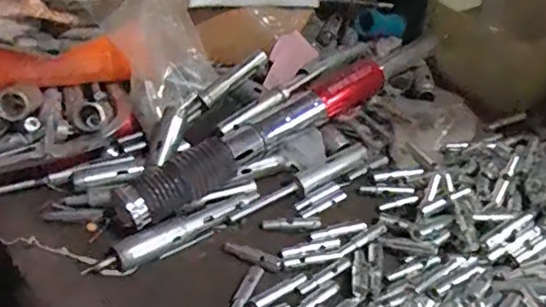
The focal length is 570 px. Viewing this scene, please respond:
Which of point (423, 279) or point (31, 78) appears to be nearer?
point (423, 279)

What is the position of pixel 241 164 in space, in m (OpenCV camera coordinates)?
(-0.029, 0.010, 0.524)

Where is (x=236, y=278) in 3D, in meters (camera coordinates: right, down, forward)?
(-0.029, 0.100, 0.457)

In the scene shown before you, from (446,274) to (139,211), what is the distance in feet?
0.819

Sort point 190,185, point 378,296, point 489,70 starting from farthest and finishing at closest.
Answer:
point 489,70 > point 190,185 > point 378,296

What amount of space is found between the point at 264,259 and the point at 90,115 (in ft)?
0.643

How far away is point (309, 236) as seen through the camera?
1.640ft

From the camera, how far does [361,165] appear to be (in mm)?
572

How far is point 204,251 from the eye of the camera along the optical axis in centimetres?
48.9

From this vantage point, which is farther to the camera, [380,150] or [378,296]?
[380,150]

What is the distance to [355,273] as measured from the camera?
1.502ft

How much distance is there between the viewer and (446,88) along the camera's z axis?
68.0cm

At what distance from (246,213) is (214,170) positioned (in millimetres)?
49

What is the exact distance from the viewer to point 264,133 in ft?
1.751

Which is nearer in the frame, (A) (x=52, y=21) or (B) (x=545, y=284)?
(B) (x=545, y=284)

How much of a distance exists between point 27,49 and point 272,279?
0.947 ft

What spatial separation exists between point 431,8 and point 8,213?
19.88 inches

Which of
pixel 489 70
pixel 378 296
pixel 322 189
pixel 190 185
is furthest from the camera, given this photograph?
pixel 489 70

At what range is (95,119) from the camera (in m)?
0.503

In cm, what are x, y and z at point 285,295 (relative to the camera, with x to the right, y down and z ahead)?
(1.0, 11.1, 44.7)

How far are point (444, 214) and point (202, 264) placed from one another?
8.52 inches

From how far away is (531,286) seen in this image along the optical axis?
444 mm

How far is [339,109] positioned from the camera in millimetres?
583
